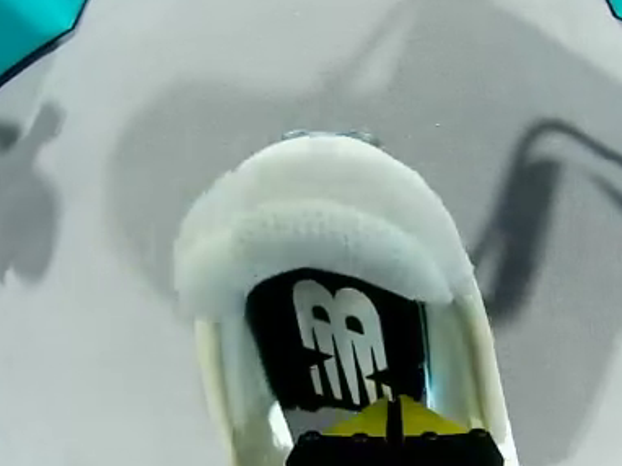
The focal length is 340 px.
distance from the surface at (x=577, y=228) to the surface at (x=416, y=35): 0.140 meters.
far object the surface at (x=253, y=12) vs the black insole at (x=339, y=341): The surface at (x=253, y=12).
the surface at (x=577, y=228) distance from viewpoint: 0.148 meters.
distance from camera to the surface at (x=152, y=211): 0.171 meters.
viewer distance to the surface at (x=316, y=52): 0.166 meters.
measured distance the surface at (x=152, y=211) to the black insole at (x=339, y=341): 0.120 meters.
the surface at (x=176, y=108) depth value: 0.172 meters.
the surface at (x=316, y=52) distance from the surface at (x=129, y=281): 0.154 meters.
